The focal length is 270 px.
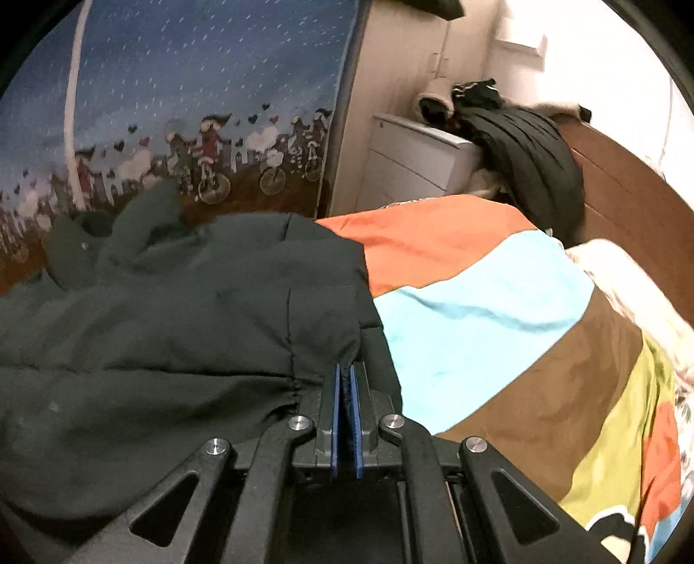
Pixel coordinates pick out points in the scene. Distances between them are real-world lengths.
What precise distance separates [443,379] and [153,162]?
0.75 meters

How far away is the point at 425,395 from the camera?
23.3 centimetres

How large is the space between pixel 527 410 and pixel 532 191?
57.1 centimetres

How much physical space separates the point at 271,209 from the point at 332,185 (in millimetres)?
266

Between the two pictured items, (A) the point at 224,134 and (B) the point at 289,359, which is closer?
(B) the point at 289,359

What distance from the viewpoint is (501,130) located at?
20.15 inches

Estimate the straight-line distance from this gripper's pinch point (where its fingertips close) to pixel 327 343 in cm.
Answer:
4.4

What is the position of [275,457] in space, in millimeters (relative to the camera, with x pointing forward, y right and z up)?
(62, -19, -43)

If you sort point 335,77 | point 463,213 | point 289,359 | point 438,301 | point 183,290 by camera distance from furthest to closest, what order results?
point 335,77, point 463,213, point 438,301, point 183,290, point 289,359

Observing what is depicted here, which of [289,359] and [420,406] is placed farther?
[420,406]

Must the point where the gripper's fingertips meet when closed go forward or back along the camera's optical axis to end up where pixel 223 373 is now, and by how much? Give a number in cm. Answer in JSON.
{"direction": "forward", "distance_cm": 2.9}

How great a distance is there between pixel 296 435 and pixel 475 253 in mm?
355

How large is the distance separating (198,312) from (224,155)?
2.027 ft

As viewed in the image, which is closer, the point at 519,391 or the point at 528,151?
the point at 519,391

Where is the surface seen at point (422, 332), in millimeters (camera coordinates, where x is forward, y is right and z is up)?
(280, 86, -36)

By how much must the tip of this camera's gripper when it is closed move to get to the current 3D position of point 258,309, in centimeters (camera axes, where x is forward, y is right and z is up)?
(5.5, -6.1, 3.0)

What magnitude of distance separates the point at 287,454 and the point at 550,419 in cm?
31.5

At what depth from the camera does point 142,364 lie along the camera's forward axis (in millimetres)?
147

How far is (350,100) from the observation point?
721 millimetres

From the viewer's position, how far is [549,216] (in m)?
0.55

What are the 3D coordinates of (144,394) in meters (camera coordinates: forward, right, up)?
(0.134, -0.133, -0.063)

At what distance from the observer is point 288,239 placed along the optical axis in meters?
0.25

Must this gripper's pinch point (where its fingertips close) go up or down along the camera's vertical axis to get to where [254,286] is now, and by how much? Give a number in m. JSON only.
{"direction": "up", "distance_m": 0.048}

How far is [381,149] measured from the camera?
82.7 centimetres

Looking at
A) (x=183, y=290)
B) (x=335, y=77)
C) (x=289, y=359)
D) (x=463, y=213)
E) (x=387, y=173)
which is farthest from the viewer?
(x=387, y=173)

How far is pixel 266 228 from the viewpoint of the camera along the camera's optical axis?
0.808 feet

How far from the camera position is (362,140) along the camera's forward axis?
857mm
